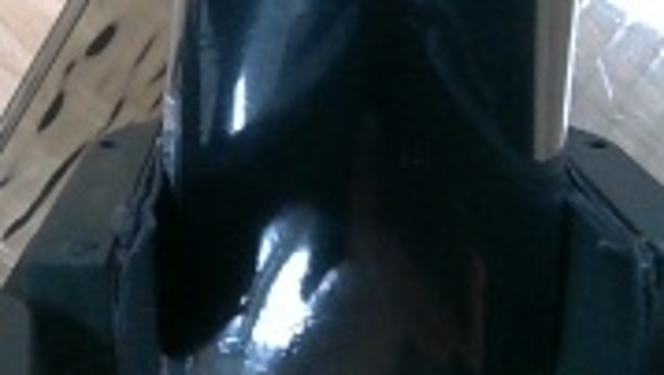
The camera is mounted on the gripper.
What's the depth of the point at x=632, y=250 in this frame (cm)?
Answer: 7.5 cm.
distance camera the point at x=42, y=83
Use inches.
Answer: 5.5 in.
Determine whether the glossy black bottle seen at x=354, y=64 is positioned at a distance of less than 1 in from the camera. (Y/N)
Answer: N.
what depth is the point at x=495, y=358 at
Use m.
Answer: 0.081 m.
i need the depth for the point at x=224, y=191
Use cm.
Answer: 7.8 cm.
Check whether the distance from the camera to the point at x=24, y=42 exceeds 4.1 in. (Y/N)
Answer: Y.
